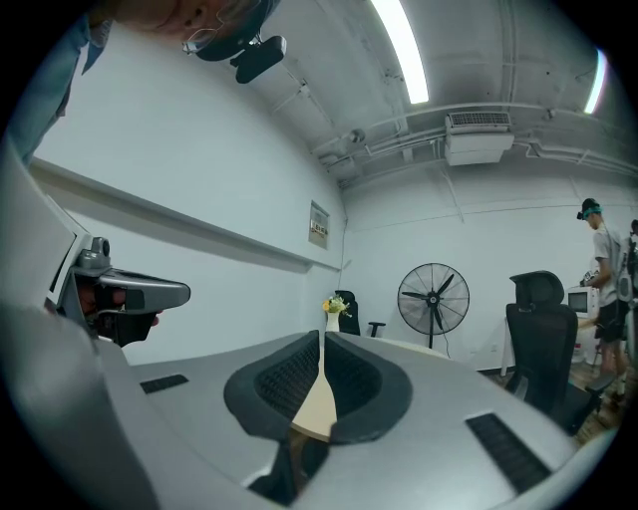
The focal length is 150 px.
The vase or the spot at column 343, row 248: which one is nearer the camera? I'd say the vase.
